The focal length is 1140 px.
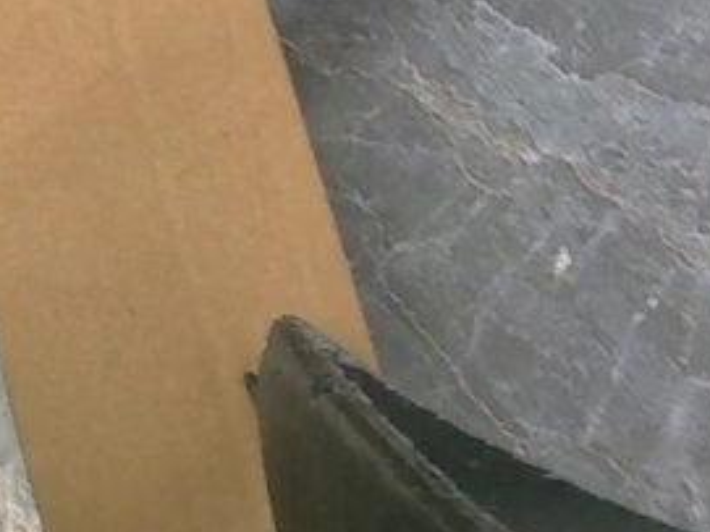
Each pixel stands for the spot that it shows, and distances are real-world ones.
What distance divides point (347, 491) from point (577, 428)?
0.160 meters

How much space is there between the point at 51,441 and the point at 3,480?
0.100 m

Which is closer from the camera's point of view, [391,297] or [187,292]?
[187,292]

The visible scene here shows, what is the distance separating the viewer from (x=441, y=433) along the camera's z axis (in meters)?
0.109

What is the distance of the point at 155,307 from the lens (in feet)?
0.505

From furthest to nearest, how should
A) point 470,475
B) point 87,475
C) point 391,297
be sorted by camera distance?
point 391,297
point 87,475
point 470,475

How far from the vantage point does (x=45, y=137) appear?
0.503 feet

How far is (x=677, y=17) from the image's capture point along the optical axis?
27.3 cm

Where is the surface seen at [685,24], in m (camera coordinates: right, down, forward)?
(0.070, -0.053, 0.274)

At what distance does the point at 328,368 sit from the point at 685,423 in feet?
0.525

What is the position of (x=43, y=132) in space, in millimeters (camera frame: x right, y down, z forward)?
(-43, -19, 153)

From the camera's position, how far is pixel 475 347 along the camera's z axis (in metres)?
0.260

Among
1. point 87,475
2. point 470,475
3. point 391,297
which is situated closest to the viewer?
point 470,475

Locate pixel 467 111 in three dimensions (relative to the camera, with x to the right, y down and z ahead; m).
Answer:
(0.023, -0.034, 0.263)

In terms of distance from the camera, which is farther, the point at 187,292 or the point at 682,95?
the point at 682,95

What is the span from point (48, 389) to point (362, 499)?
0.061 m

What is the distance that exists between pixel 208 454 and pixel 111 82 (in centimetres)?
5.3

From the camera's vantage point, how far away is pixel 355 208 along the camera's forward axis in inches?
10.13

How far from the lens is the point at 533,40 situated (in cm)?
26.7

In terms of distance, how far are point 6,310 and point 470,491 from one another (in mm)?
79

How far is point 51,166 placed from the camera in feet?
0.502

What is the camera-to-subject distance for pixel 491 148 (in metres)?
0.264

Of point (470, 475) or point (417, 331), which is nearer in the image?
point (470, 475)
